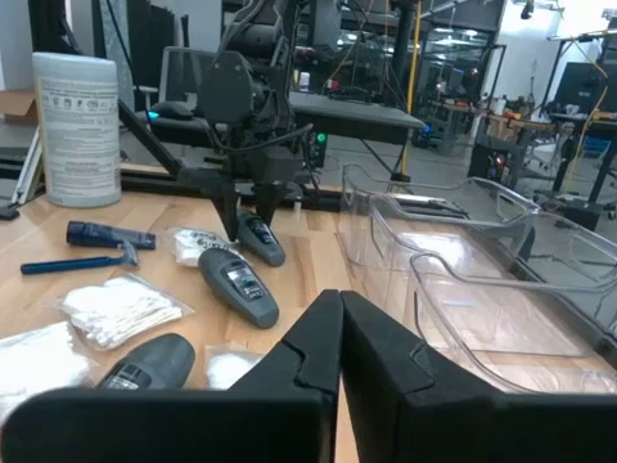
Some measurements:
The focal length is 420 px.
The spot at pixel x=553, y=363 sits 16.1 inches from the camera.
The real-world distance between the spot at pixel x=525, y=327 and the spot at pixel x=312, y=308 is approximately 17.9 inches.
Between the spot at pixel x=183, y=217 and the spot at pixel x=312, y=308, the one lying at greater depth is the spot at pixel x=183, y=217.
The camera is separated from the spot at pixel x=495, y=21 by 206.4 inches.
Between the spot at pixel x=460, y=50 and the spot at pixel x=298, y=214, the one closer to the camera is the spot at pixel x=298, y=214.
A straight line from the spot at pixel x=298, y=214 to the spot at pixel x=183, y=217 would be 7.7 inches long.
